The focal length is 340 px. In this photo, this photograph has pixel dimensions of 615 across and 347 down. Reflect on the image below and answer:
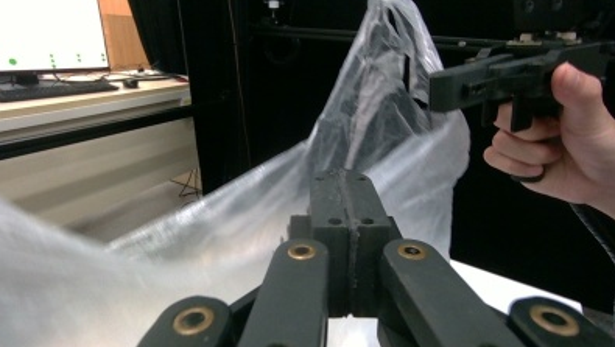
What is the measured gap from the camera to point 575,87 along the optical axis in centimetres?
20.0

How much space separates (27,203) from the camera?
1.309 metres

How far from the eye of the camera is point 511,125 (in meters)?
0.229

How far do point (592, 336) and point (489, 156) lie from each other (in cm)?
25.6

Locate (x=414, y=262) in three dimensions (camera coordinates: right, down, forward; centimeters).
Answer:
(2.2, 1.8, 6.8)

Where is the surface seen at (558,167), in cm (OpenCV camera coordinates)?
(19.4, -0.5, 26.0)

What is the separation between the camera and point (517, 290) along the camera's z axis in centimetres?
52.0

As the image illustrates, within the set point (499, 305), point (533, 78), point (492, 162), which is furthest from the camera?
point (499, 305)

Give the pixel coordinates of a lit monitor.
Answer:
[38,28]

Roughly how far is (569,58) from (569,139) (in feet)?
0.205

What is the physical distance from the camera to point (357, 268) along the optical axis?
0.260 feet

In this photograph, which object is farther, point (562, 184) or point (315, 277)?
point (562, 184)

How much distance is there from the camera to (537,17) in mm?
243

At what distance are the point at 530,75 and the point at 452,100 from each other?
1.87 inches

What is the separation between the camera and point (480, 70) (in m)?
0.207

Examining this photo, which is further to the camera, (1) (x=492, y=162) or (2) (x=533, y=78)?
(1) (x=492, y=162)

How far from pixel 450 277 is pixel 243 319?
1.55 inches

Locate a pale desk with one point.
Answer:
(92, 112)

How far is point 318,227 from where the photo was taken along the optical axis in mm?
80
